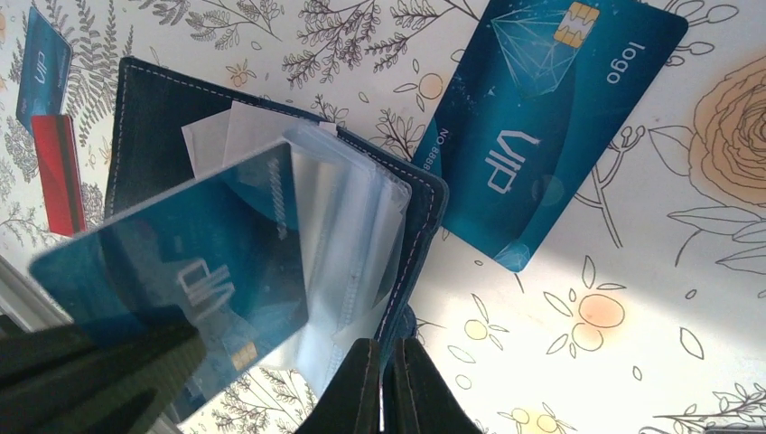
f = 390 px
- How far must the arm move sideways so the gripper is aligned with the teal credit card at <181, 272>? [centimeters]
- 4.8 centimeters to the left.
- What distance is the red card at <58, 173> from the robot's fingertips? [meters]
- 0.299 meters.
